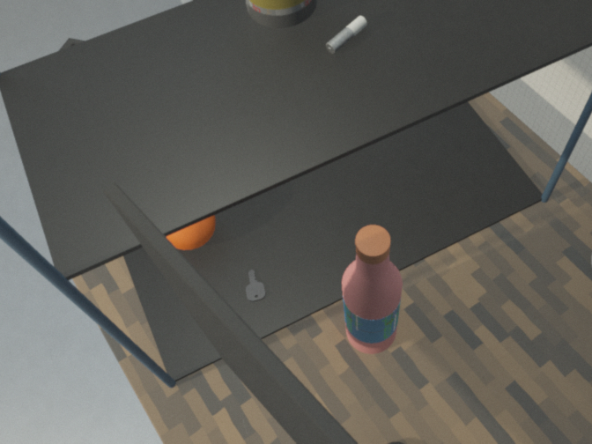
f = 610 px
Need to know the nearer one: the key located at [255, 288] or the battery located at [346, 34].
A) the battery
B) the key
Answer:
A) the battery
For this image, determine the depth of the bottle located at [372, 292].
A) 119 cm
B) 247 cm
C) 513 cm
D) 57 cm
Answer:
D) 57 cm
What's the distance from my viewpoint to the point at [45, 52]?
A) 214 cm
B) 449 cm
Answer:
A) 214 cm
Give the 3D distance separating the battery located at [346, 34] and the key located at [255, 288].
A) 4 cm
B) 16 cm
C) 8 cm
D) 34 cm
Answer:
D) 34 cm
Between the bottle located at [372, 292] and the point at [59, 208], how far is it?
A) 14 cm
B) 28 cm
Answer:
B) 28 cm
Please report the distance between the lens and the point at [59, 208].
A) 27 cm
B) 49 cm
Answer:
B) 49 cm
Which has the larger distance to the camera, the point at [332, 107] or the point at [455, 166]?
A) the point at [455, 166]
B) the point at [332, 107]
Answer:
A) the point at [455, 166]
